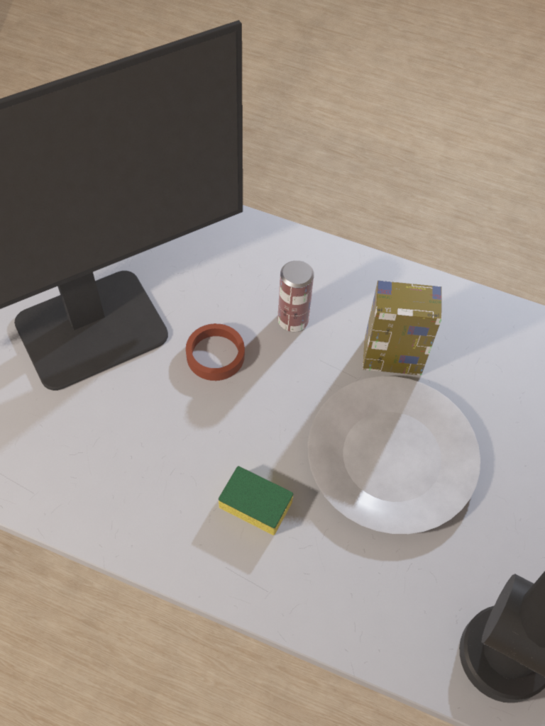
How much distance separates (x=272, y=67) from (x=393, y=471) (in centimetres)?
217.9

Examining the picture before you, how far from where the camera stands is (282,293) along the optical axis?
1311 millimetres

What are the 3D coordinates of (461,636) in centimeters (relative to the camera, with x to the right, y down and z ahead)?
(25.9, 37.5, 113.5)

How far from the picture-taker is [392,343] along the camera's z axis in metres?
1.281

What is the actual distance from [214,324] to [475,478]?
0.481 m

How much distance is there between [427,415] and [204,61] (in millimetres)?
628

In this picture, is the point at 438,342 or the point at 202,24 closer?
the point at 438,342

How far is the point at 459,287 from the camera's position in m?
1.449

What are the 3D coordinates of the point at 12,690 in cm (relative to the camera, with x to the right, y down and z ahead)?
(-60.2, 75.9, 191.6)

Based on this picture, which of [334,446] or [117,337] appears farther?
[117,337]

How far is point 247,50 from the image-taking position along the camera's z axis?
3082mm

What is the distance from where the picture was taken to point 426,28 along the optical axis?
3.177 meters

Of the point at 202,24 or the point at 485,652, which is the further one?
the point at 202,24

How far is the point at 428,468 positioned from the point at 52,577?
1173 millimetres

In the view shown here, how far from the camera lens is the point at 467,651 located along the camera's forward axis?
1.098 m

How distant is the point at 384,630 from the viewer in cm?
114.3

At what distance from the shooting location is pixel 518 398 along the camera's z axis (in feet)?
4.389
